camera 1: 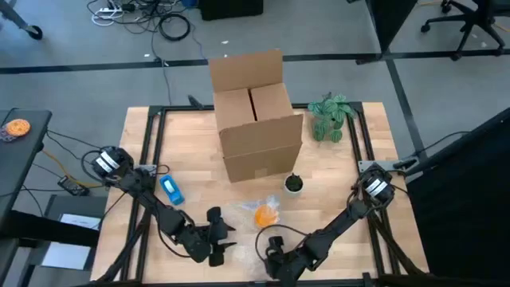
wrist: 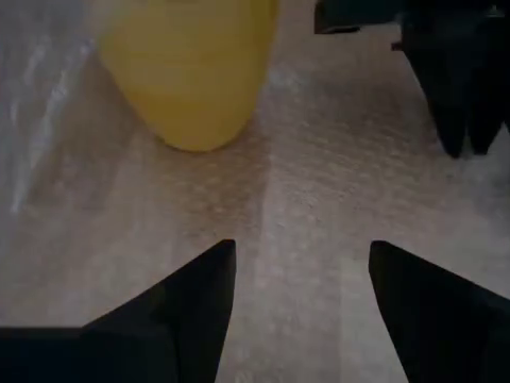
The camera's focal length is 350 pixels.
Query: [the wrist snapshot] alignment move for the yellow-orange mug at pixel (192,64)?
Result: 4.3 cm to the left and 5.8 cm up
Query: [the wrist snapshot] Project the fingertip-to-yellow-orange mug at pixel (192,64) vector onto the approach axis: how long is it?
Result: 6.1 cm
